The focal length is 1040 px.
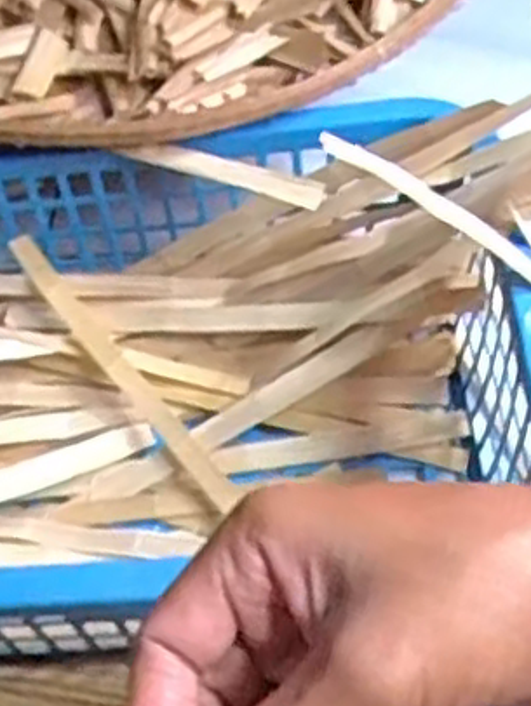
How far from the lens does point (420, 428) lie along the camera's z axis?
64.4 centimetres

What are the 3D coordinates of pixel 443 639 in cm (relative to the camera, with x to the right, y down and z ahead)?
(4.1, 6.5, 25.2)

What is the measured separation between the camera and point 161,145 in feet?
2.004

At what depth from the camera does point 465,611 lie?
0.255 m

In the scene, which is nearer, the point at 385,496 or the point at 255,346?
the point at 385,496

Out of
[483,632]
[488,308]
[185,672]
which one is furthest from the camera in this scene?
[488,308]

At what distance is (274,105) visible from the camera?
0.618 m

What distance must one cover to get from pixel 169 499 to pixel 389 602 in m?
0.384

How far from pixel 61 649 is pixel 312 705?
35.6cm

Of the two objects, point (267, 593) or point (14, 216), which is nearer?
point (267, 593)

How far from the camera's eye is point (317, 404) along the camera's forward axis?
0.664 m

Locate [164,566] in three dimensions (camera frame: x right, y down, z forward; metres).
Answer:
(-0.046, 0.095, 0.479)

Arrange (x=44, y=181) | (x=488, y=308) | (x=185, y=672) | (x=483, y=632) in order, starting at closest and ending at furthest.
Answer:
(x=483, y=632) → (x=185, y=672) → (x=488, y=308) → (x=44, y=181)

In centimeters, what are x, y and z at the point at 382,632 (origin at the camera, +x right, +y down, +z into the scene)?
(2.7, 6.5, 25.4)

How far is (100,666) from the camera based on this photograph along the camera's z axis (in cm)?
58.0

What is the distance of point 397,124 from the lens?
2.055 ft

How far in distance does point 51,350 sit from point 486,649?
18.25 inches

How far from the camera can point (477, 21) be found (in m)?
0.903

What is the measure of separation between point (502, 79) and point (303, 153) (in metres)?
0.343

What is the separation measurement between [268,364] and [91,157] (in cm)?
17.5

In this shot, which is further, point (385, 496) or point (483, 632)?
point (385, 496)

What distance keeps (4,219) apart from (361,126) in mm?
246

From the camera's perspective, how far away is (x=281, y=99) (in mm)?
616
